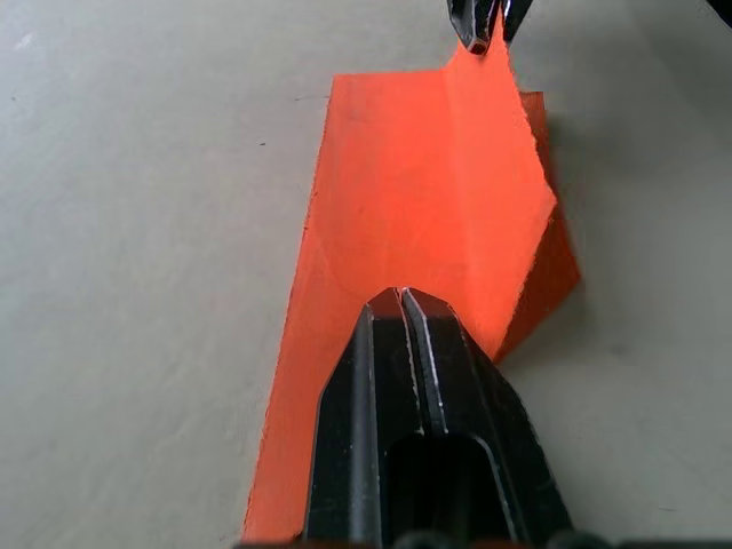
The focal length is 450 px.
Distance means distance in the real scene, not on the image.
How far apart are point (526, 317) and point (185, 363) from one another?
7.2 cm

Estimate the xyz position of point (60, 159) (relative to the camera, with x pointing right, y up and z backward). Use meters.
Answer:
(-0.088, 0.033, -0.129)

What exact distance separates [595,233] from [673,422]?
0.05 m

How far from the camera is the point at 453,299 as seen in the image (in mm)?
103

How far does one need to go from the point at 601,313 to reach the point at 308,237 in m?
0.07

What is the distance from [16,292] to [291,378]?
0.07 metres

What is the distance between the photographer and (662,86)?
16.4 cm

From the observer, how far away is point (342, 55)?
16.3cm

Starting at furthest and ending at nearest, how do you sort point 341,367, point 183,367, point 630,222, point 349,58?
point 349,58, point 630,222, point 183,367, point 341,367

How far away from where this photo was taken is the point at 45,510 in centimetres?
7.6

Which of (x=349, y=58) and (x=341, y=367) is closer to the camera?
(x=341, y=367)

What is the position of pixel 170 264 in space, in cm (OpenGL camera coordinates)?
(-4.7, 0.2, -10.8)

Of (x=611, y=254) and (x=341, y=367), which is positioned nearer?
(x=341, y=367)

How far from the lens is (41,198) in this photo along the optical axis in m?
0.12

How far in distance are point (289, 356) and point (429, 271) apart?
38 millimetres

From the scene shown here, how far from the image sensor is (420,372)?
67mm

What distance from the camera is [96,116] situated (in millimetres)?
140

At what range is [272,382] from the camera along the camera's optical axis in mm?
91

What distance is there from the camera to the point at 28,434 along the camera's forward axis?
0.08 metres

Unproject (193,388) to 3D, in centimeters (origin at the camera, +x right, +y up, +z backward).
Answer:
(-3.5, -2.3, -9.1)

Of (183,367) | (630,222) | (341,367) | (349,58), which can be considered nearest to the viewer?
(341,367)

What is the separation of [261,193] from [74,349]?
2.26 inches

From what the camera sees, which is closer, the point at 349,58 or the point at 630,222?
the point at 630,222
